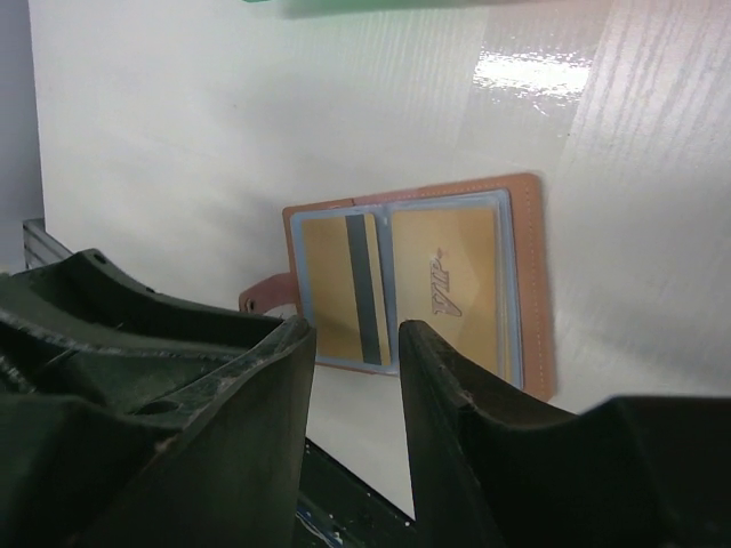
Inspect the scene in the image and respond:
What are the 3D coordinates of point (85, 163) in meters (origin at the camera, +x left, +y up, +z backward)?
(0.285, 0.110, -0.456)

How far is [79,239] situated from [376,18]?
439 mm

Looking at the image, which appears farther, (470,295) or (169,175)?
(169,175)

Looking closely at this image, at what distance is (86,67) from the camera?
0.419 metres

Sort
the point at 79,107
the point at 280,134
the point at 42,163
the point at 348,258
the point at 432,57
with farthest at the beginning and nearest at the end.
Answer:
1. the point at 42,163
2. the point at 79,107
3. the point at 280,134
4. the point at 348,258
5. the point at 432,57

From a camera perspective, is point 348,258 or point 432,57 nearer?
point 432,57

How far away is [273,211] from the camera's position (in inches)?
11.62

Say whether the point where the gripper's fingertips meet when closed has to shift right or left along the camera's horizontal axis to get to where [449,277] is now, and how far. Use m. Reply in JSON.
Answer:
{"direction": "right", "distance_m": 0.045}

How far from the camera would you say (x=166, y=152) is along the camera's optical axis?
361 millimetres

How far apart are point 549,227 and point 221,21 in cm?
25.0

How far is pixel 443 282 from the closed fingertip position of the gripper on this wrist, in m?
0.084

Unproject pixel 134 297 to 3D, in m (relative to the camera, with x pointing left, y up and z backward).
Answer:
(0.117, -0.014, -0.228)

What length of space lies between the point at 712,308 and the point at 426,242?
0.117m

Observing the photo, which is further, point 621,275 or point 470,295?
point 470,295

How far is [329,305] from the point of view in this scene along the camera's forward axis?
0.273 metres

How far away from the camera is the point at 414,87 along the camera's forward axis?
0.218m

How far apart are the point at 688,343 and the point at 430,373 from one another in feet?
0.434

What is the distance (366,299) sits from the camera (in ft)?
0.836

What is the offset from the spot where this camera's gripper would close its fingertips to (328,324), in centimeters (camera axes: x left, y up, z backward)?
(1.9, -1.5, -12.8)

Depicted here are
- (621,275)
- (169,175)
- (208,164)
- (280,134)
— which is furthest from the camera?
(169,175)

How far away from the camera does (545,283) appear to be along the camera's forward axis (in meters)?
0.194

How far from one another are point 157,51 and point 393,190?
9.56 inches

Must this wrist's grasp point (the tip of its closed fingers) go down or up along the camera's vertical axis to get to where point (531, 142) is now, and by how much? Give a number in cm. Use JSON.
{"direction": "up", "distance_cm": 7.3}

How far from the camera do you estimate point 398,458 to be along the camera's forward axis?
0.884 ft

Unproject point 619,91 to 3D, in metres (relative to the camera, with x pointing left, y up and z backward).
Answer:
(-0.097, 0.067, -0.167)

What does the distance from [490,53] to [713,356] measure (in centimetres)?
14.9

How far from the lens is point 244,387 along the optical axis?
84mm
